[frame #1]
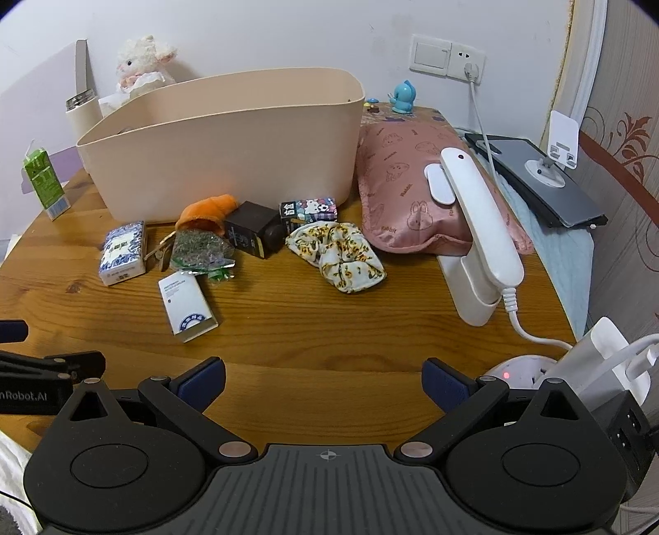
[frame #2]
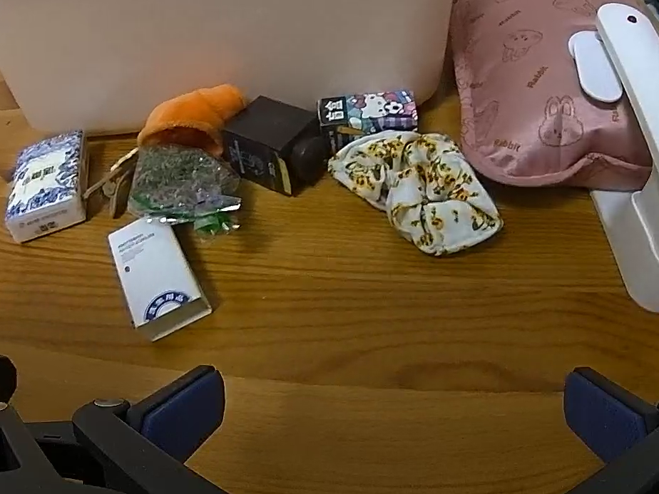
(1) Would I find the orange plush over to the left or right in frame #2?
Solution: left
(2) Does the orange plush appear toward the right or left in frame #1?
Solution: left
